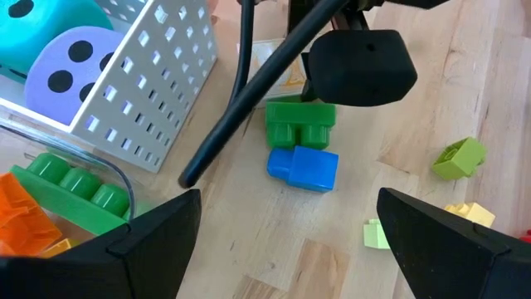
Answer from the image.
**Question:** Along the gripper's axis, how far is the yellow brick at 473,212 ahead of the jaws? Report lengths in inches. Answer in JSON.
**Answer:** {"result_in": 3.8}

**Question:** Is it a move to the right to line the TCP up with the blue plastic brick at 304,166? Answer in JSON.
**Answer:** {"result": true}

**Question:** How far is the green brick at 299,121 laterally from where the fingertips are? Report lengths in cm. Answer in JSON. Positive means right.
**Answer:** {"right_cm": 1.8}

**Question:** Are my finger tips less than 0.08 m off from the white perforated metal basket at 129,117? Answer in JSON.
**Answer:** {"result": false}

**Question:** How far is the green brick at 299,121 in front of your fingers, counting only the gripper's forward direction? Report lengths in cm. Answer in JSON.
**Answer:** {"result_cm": 14.2}

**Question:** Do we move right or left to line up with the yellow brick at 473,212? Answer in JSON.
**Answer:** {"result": "right"}

